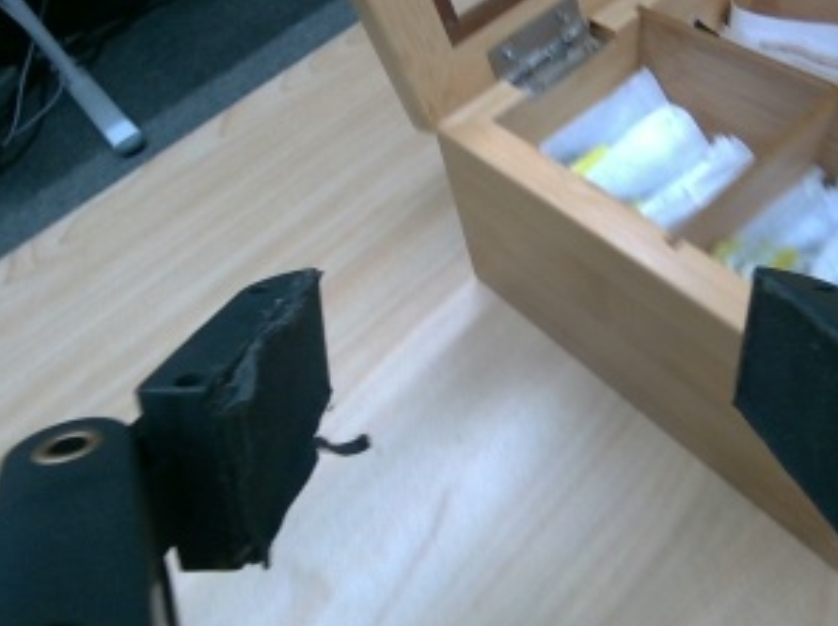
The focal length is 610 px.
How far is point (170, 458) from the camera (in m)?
0.071
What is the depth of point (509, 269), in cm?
20.9
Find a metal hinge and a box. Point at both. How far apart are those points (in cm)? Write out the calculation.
Metal hinge: at (545, 49), depth ≈ 19.3 cm
Box: at (619, 286), depth ≈ 15.8 cm
Difference across the image ≈ 7.9 cm
Depth difference = 19.3 - 15.8 = 3.5 cm
Total distance = sqrt(difference across the image^2 + depth difference^2) = sqrt(7.9^2 + 3.5^2) = 8.6 cm
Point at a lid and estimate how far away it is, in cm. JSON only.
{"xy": [438, 35], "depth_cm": 17.4}
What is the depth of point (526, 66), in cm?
19.1
